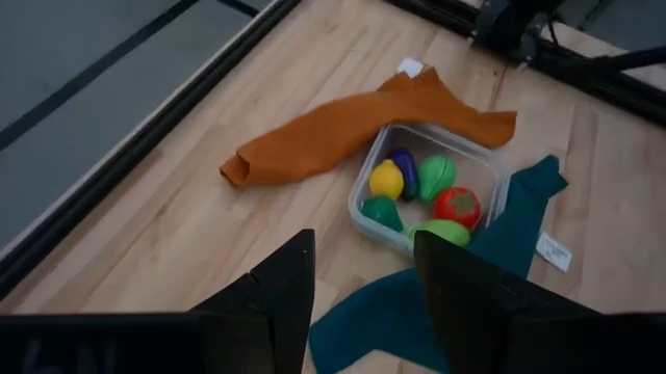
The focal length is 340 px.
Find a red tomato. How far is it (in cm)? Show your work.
Pixel: (456, 202)
Opposite edges: (436, 199), (480, 212)
Apparent span = sqrt((480 - 436)^2 + (212 - 199)^2) = 46 px
Real span ≈ 5.5 cm
Depth = focal length * real span / apparent span = 340 * 5.5 / 46 = 40.7 cm
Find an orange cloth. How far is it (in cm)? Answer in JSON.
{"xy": [302, 150], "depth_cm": 45.7}
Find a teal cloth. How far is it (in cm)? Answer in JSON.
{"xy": [378, 320], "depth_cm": 36.0}
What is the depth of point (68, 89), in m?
1.514
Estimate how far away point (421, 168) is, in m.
0.442
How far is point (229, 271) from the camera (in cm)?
38.1
